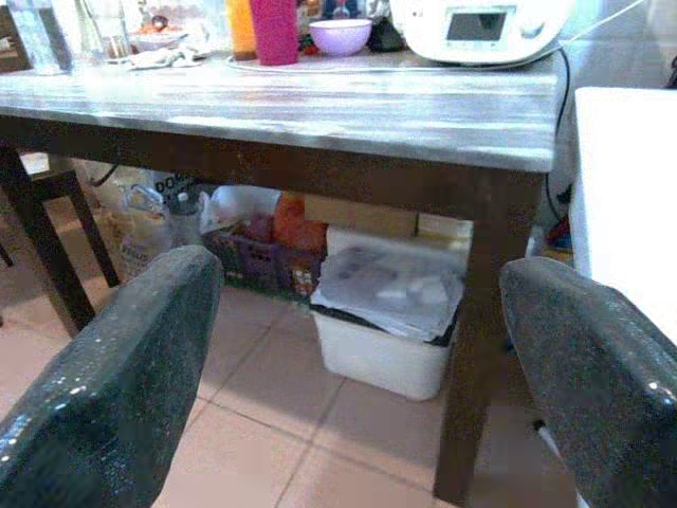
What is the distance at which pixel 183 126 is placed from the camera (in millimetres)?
539

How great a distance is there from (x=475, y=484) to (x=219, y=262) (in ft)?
2.99

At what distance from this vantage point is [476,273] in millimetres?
503

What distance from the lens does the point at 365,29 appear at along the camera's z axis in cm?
89.4

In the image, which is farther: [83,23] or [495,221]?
[83,23]

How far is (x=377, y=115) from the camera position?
0.52 meters

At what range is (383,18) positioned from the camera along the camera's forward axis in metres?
0.95

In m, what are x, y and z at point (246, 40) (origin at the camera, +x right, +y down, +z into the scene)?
(-0.198, -0.446, 0.924)

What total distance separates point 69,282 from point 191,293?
117.7 centimetres

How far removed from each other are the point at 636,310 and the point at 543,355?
1.9 cm

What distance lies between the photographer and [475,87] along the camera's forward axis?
62.5 centimetres

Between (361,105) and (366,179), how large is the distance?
0.14 meters

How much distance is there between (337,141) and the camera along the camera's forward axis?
462 millimetres

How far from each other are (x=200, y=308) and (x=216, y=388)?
105.7cm

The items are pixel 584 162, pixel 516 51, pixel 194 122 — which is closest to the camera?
pixel 584 162

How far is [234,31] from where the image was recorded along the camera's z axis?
913mm

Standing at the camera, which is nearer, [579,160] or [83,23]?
[579,160]

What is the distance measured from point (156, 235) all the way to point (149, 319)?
125.0 centimetres

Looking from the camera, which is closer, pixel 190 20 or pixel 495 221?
pixel 495 221

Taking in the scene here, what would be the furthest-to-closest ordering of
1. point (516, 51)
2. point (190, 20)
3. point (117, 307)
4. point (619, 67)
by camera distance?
point (190, 20) > point (619, 67) > point (516, 51) > point (117, 307)

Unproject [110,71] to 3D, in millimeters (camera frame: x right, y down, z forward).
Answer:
(-483, -373, 905)

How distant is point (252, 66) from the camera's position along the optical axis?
86.9cm

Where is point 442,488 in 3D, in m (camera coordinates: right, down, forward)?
(0.194, 0.448, 0.796)
